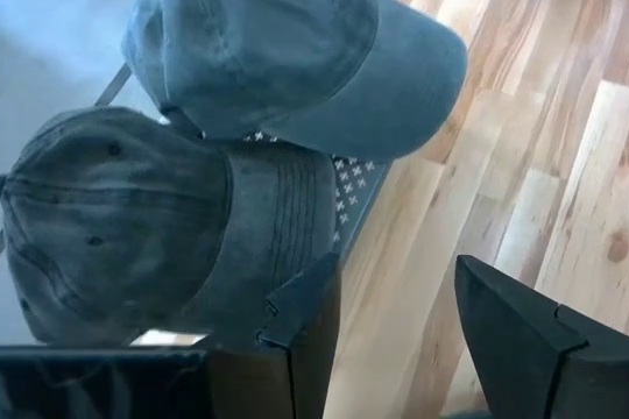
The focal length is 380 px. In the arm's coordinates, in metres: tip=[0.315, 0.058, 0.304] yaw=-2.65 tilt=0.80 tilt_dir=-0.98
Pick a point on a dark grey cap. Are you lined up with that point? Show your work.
Dark grey cap: at (118, 221)
Where the gripper would land if it went straight down: (407, 361)
Gap right in the picture ≈ -0.174 m
Gap up in the picture ≈ 0.065 m
Picture right, in the arm's axes = (cos(yaw), sin(yaw)) = (cos(-2.65), sin(-2.65)) = (-0.882, -0.472)
Picture up, in the arm's axes = (-sin(yaw), cos(yaw)) = (0.472, -0.882)
Move = gap right × picture right + gap up × picture up = -0.174 × (-0.882, -0.472) + 0.065 × (0.472, -0.882) = (0.184, 0.025) m
Goal = tip + move = (0.315, 0.058) + (0.184, 0.025) = (0.499, 0.083) m
Length of the move = √(0.184² + 0.025²) = 0.186 m
Lined up (within 0.02 m)? 0.186 ≥ 0.02, so no
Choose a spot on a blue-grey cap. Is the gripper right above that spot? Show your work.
Blue-grey cap: at (294, 64)
Where the gripper would land if it went straight down: (407, 361)
Gap right in the picture ≈ -0.069 m
Gap up in the picture ≈ 0.174 m
Picture right, in the arm's axes = (cos(yaw), sin(yaw)) = (cos(-2.65), sin(-2.65)) = (-0.882, -0.472)
Picture up, in the arm's axes = (-sin(yaw), cos(yaw)) = (0.472, -0.882)
Move = gap right × picture right + gap up × picture up = -0.069 × (-0.882, -0.472) + 0.174 × (0.472, -0.882) = (0.143, -0.121) m
Goal = tip + move = (0.315, 0.058) + (0.143, -0.121) = (0.458, -0.063) m
Length of the move = √(0.143² + (-0.121)²) = 0.187 m
Lined up (within 0.02 m)? 0.187 ≥ 0.02, so no
